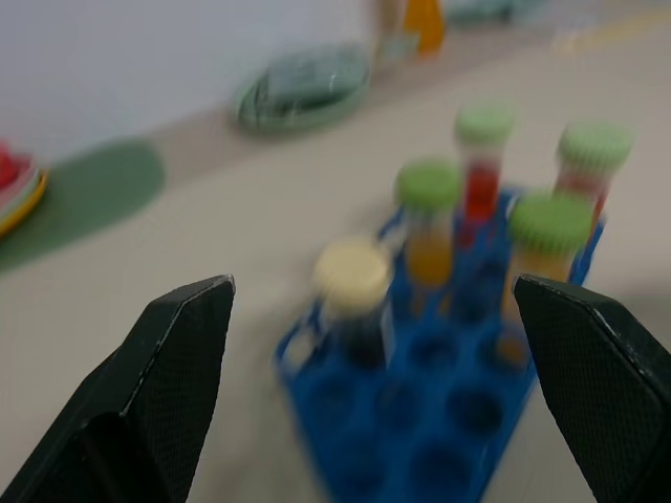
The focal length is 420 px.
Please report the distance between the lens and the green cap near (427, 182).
21.5 centimeters
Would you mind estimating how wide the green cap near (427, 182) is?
3.4 centimeters
